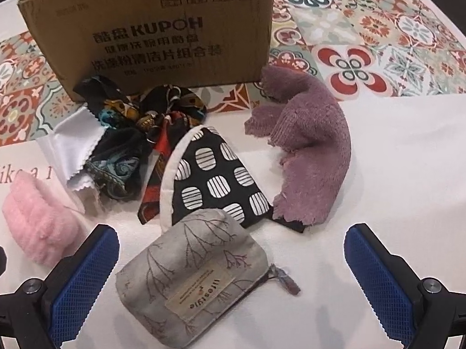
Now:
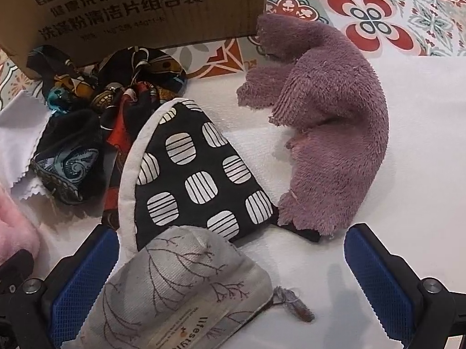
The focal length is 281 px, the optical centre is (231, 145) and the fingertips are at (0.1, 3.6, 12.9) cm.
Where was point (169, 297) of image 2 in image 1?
[197, 251]
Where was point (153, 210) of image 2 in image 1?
[185, 198]
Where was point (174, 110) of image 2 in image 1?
[202, 132]
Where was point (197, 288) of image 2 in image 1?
[215, 249]
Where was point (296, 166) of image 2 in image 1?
[286, 175]
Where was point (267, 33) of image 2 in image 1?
[268, 80]
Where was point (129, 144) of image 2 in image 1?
[170, 152]
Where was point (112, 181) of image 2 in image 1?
[151, 181]
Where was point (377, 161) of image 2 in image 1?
[343, 170]
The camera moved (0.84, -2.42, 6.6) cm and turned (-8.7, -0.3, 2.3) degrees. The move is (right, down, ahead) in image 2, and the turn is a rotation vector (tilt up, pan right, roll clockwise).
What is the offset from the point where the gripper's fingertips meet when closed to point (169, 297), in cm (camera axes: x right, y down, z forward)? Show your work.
Same point in image 1: (197, 251)
Lens distortion: too large to triangulate
Depth ~ 10.4 cm
Right of the camera ~ -2.6 cm
Down from the camera ~ 6.4 cm
From the fingertips = (right, down, depth) - fingertips = (-2.6, 6.4, 10.4) - (0.1, 3.6, 12.9) = (-2.7, 2.8, -2.5) cm
If I closed now, would that point be between the fingertips? no
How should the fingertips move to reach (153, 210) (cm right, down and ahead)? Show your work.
Same point in image 1: (185, 198)
Lens distortion: small
With the camera's turn undone = (185, 198) rotated by (8.7, 0.3, -2.3) degrees = (189, 156)
Shift in y = 156 - 210 = -54 px
Pixels from centre = 156 - 145 = 11 px
Depth = (focal length * move down - pixels from centre * move ahead) / shift = (281 * (-2.42) - 11 * 6.6) / (-54) = (-680.02 - 72.6) / (-54) = -752.62 / (-54) = 13.9 cm
Right of the camera ~ -4.0 cm
Down from the camera ~ 3.4 cm
From the fingertips = (right, down, depth) - fingertips = (-4.0, 3.4, 13.9) - (0.1, 3.6, 12.9) = (-4.1, -0.2, 1.0) cm
If I closed now, would that point be between the fingertips? maybe
